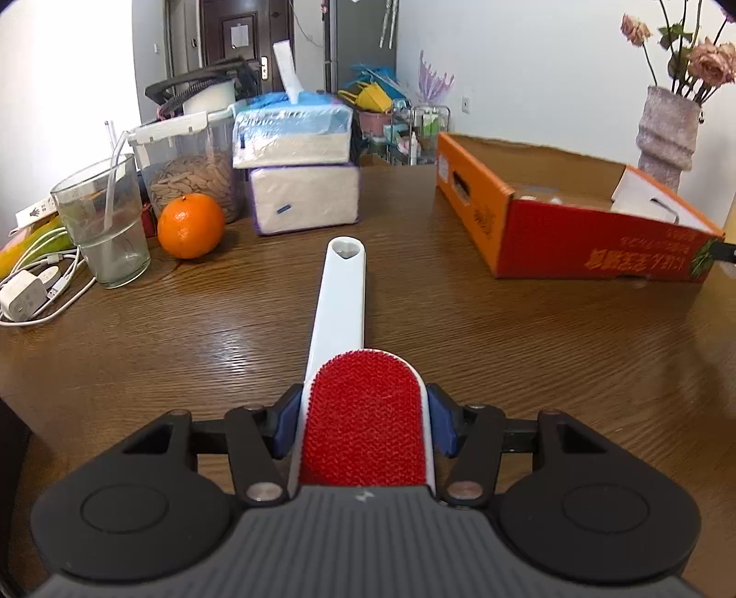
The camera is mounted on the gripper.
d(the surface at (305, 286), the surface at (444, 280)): 106 mm
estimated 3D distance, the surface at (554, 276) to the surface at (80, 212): 407 mm
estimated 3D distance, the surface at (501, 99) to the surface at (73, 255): 1674 mm
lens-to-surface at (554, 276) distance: 263 mm
